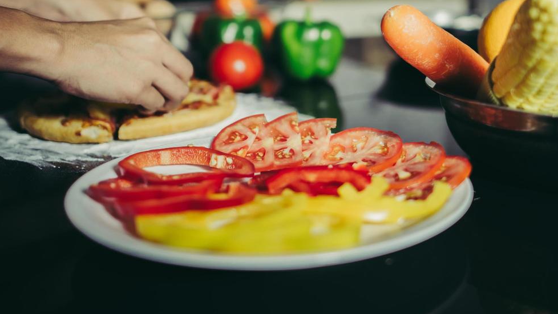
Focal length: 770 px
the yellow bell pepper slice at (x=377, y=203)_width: 2.8 cm
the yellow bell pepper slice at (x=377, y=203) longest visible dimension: 8.7 cm
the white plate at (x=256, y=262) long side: 22.1 cm
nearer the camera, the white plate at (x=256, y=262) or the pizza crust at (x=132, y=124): the white plate
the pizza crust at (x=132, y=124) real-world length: 21.6 cm
